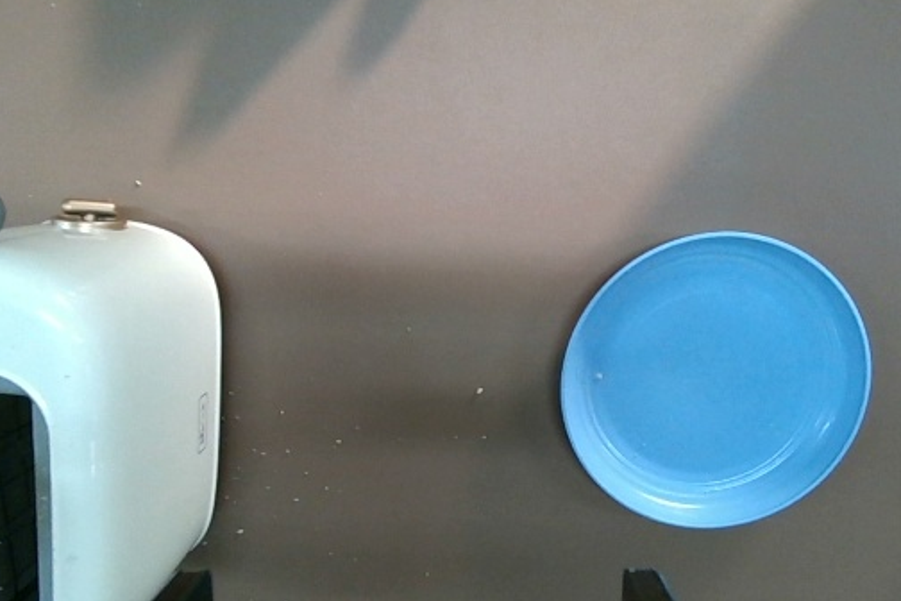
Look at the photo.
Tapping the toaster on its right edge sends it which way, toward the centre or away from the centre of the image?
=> away from the centre
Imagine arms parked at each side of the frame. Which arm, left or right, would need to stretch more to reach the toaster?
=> right
